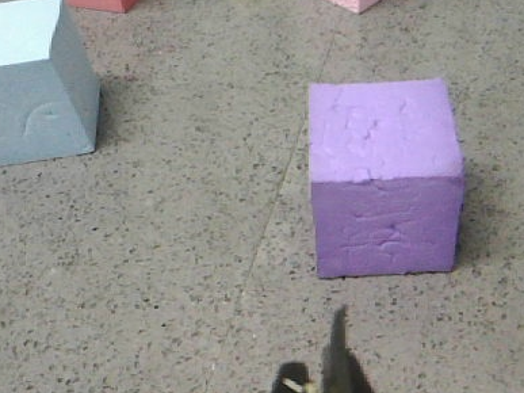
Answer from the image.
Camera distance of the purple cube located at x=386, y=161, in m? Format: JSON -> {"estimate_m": 0.252}
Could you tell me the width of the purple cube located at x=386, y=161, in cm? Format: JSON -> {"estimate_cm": 5.6}
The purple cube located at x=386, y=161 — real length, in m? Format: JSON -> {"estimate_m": 0.081}
